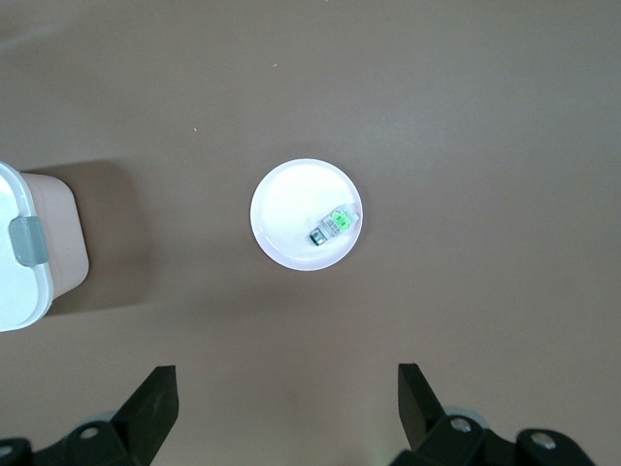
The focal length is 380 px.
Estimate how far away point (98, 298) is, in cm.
66.4
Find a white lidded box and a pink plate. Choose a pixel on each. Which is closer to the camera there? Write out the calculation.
White lidded box: at (19, 282), depth ≈ 50.1 cm
Pink plate: at (280, 208), depth ≈ 62.3 cm
Comparison: 50.1 < 62.3
Closer to the camera: white lidded box
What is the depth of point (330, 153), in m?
0.62
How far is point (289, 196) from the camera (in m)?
0.62
